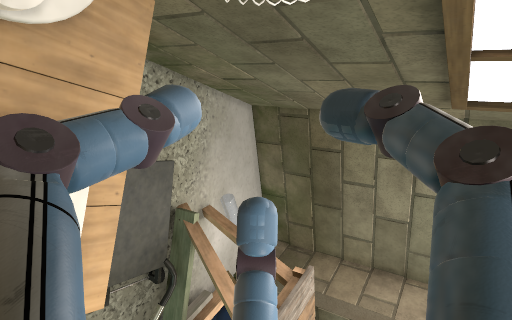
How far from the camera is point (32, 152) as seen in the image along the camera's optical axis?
0.070 metres

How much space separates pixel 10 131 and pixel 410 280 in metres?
2.395

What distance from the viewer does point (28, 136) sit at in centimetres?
7.1

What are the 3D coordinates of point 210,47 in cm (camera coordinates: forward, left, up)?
(117.1, 15.5, 38.3)

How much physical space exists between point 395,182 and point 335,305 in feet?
2.594

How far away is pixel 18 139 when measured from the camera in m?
0.069

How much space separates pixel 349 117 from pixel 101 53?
1.341 ft

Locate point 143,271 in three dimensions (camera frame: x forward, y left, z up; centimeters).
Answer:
(147.3, 48.1, -47.7)

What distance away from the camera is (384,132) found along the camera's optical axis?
98 millimetres

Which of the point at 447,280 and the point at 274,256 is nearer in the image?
the point at 447,280

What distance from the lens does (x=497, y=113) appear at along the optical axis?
4.668 ft

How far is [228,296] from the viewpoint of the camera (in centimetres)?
129.5

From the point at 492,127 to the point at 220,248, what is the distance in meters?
2.167

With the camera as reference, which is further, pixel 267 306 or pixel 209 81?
pixel 209 81

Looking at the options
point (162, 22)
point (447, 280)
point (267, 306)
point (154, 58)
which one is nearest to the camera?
point (447, 280)

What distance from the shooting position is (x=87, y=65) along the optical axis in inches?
16.43

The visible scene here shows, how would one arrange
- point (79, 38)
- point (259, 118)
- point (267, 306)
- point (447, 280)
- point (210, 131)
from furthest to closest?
1. point (259, 118)
2. point (210, 131)
3. point (79, 38)
4. point (267, 306)
5. point (447, 280)

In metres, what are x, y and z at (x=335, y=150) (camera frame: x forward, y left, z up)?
(2.044, -0.472, 0.056)

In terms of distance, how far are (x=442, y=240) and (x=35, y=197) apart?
7.5 centimetres

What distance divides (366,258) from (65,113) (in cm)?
217.5

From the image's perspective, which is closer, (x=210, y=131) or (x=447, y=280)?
(x=447, y=280)

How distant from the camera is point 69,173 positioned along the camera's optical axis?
0.075m

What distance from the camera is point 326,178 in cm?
215.0
